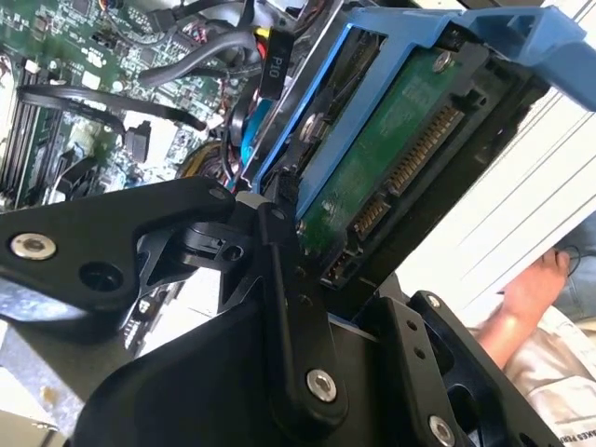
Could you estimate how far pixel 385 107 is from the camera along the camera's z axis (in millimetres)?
110

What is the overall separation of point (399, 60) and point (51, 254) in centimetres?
9.9

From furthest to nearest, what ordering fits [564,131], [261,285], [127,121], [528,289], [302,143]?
1. [528,289]
2. [564,131]
3. [127,121]
4. [302,143]
5. [261,285]

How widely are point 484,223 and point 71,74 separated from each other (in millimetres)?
437

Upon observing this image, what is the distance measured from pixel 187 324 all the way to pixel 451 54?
24.4cm

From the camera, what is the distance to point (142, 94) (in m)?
0.325

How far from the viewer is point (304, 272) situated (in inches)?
3.58

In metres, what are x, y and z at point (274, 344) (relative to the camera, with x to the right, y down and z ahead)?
(-0.004, 0.023, 0.071)

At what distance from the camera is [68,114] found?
33.5 centimetres

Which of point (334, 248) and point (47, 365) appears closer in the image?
point (47, 365)

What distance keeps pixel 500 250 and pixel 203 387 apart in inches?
17.76

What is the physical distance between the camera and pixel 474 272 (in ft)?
1.473

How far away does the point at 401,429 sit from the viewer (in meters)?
0.068

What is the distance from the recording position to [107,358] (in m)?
0.063

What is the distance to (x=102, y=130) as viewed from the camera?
0.341 m

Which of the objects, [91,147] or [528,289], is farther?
[528,289]

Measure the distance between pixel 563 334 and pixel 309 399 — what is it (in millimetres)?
753

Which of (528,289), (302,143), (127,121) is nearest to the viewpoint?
(302,143)

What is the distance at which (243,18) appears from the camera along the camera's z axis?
232mm

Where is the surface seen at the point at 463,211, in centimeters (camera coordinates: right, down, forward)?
(18.3, -1.2, 40.4)

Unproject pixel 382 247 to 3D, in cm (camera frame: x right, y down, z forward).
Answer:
(2.3, 0.7, 10.1)

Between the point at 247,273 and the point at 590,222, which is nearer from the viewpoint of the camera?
the point at 247,273

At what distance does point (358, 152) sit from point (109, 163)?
0.318m
